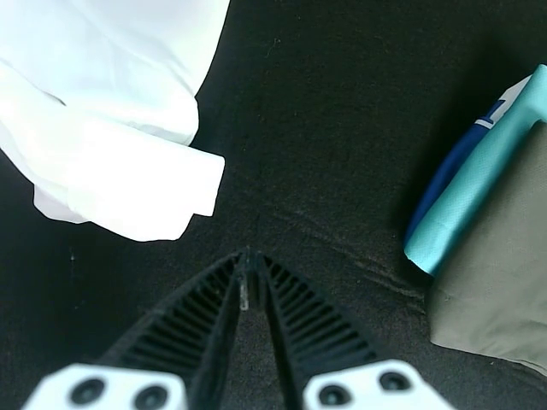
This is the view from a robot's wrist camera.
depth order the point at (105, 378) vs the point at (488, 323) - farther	the point at (488, 323)
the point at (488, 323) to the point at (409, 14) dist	214 mm
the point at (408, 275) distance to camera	291 mm
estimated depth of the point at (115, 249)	263 mm
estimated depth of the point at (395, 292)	291 mm
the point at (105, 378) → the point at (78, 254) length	213 mm
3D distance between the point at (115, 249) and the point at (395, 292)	204 mm
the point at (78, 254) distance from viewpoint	261 mm
